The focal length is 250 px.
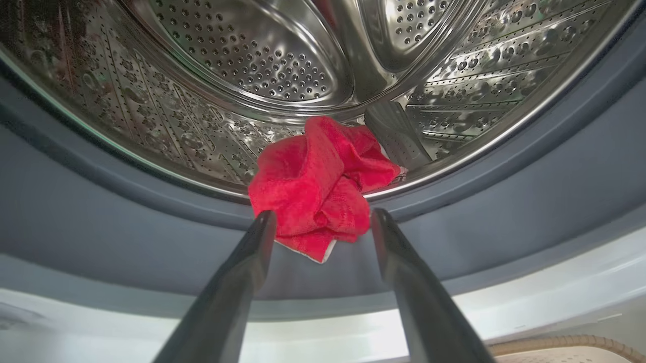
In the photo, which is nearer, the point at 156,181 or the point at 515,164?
the point at 515,164

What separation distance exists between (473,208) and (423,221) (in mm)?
29

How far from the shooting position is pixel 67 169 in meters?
0.152

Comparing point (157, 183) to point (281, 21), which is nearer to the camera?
point (157, 183)

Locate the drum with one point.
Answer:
[242, 66]

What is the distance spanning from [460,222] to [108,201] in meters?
0.227

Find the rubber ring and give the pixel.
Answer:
[100, 226]

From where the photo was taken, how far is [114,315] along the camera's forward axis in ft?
0.399

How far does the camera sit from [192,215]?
0.189m

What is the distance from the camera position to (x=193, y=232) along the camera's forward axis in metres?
0.179

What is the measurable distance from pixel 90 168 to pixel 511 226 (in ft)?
0.875

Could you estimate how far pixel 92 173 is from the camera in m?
0.164

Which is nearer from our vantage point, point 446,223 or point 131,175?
point 446,223

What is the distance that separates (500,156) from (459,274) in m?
0.069

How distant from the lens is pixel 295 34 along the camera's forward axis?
34.5cm

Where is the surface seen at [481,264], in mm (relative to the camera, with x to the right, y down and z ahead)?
(81, 37, 125)

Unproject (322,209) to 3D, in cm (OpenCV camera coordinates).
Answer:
(-0.1, 0.8, 12.5)

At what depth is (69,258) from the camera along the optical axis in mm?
124

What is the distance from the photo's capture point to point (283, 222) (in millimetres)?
127
